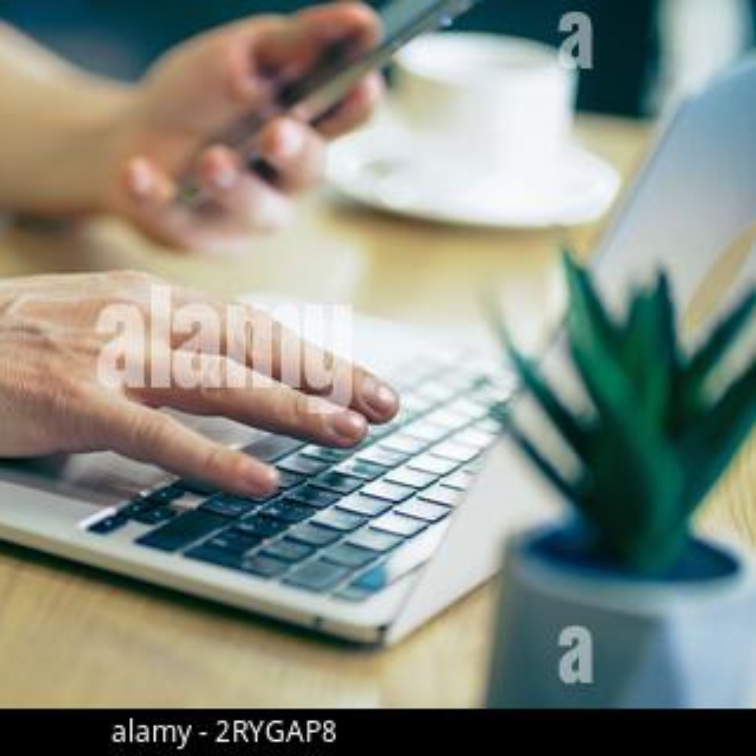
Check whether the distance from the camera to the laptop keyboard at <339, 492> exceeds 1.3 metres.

no

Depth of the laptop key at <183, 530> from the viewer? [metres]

0.841 metres

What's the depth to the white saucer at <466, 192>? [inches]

50.9 inches

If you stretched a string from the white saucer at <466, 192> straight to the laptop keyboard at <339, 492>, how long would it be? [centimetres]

44.8 centimetres

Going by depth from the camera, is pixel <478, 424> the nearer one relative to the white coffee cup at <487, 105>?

yes

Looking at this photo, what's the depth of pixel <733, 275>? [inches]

33.7 inches

